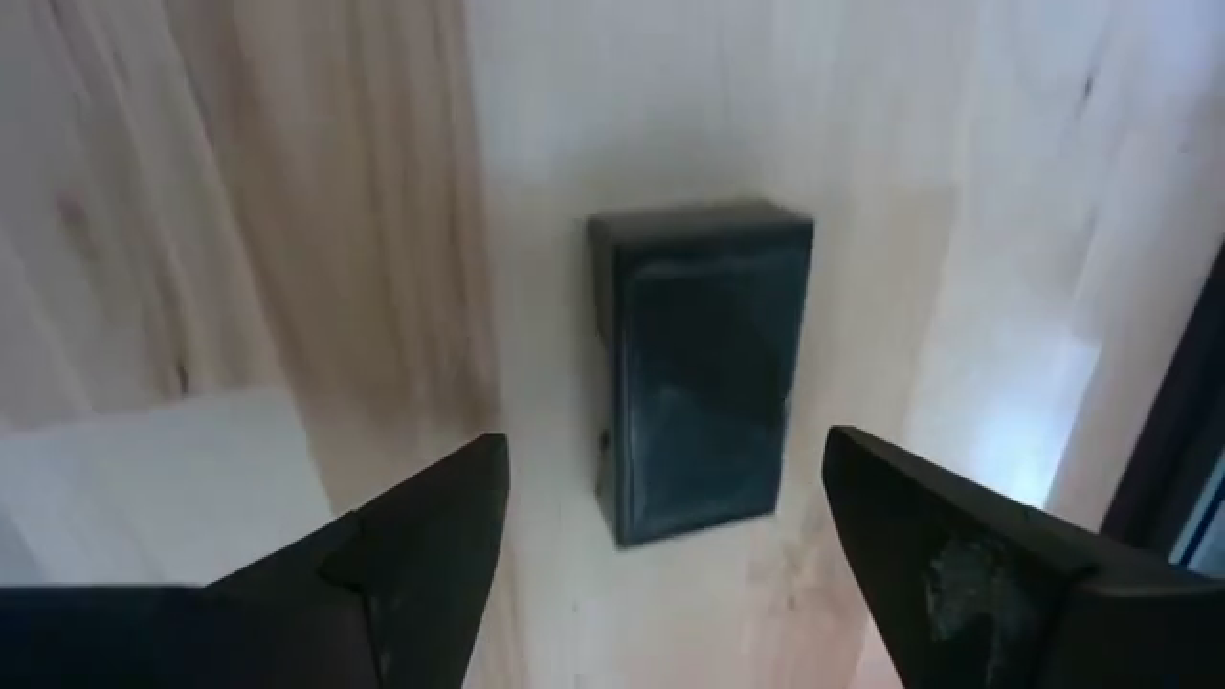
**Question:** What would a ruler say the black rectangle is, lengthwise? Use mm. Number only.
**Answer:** 62

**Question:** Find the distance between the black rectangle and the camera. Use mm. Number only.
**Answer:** 107

